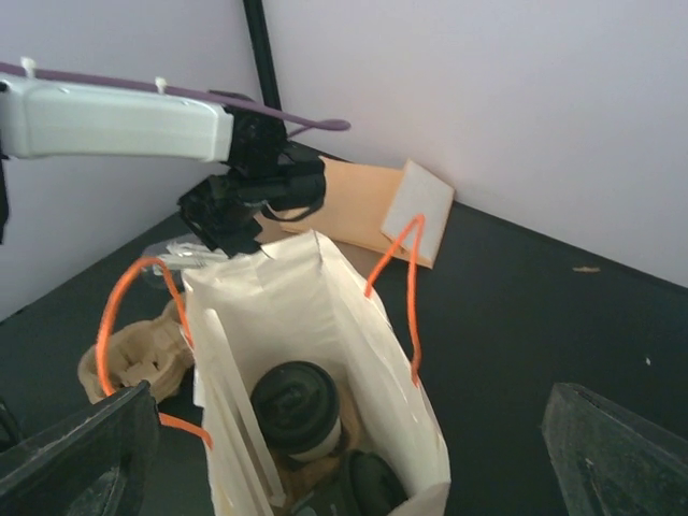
(1) Would you agree or disagree that, from the camera's view, the takeout coffee cup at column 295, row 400 is not on the gripper's left?
Solution: disagree
(2) Which way should the gripper move sideways to bump into the takeout coffee cup, left or right, from the camera's view?
Solution: left
